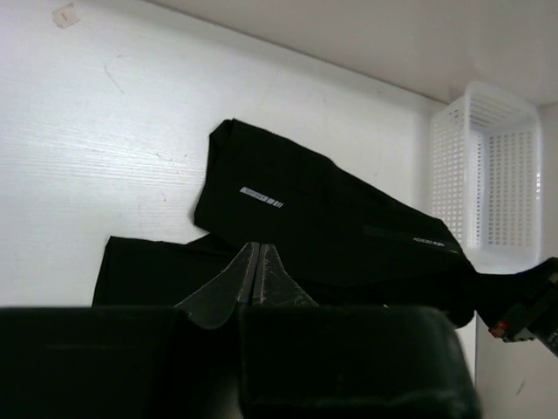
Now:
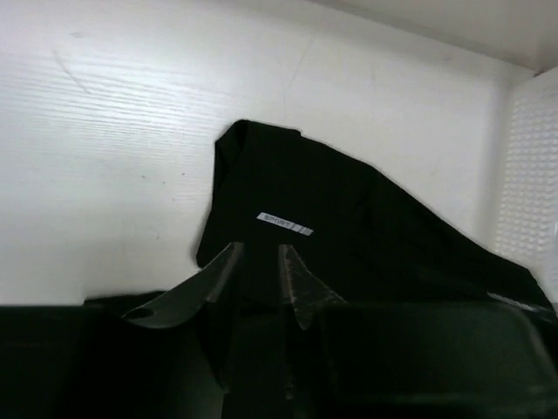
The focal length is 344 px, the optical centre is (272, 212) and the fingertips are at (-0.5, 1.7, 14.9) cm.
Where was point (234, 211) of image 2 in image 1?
[223, 185]
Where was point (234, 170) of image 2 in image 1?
[223, 154]
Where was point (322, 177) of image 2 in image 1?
[288, 164]
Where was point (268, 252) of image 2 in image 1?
[248, 218]
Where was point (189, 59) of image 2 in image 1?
[192, 77]
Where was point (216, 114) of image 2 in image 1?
[210, 116]
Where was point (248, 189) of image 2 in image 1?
[234, 169]
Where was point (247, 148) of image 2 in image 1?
[233, 139]
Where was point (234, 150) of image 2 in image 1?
[223, 138]
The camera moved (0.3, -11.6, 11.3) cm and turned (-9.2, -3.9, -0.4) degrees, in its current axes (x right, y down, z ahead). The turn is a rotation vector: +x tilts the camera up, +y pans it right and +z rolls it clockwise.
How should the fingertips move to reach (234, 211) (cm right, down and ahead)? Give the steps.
Match in image 1: (223, 185)
Lens distortion: small
With the camera's turn undone = (223, 185) rotated by (9.2, 3.9, 0.4) degrees = (246, 128)
Parallax in y = 128 - 211 = -83 px
Pixels from centre = 128 - 212 = -84 px
Depth = (focal length * move down - pixels from centre * move ahead) / parallax = (344 * (-11.6) - (-84) * 11.3) / (-83) = (-3990.4 - (-949.2)) / (-83) = -3041.2 / (-83) = 36.6 cm
Right of the camera = (x - centre x) * depth / focal length = (234 - 272) * 36.6 / 344 = -4.0 cm
Down from the camera = (y - centre y) * depth / focal length = (211 - 212) * 36.6 / 344 = -0.1 cm
From the fingertips = (right, down, depth) - fingertips = (-4.0, -0.1, 36.6) - (-0.5, 1.7, 14.9) = (-3.5, -1.8, 21.7) cm
Between the fingers? no
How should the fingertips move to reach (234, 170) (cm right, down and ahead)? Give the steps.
Match in image 1: (223, 154)
Lens distortion: small
With the camera's turn undone = (223, 154) rotated by (9.2, 3.9, 0.4) degrees = (246, 95)
Parallax in y = 95 - 170 = -75 px
Pixels from centre = 95 - 212 = -117 px
Depth = (focal length * move down - pixels from centre * move ahead) / parallax = (344 * (-11.6) - (-117) * 11.3) / (-75) = (-3990.4 - (-1322.1)) / (-75) = -2668.3 / (-75) = 35.6 cm
Right of the camera = (x - centre x) * depth / focal length = (234 - 272) * 35.6 / 344 = -3.9 cm
Down from the camera = (y - centre y) * depth / focal length = (170 - 212) * 35.6 / 344 = -4.3 cm
From the fingertips = (right, down, depth) - fingertips = (-3.9, -4.3, 35.6) - (-0.5, 1.7, 14.9) = (-3.4, -6.0, 20.7) cm
Between the fingers? no
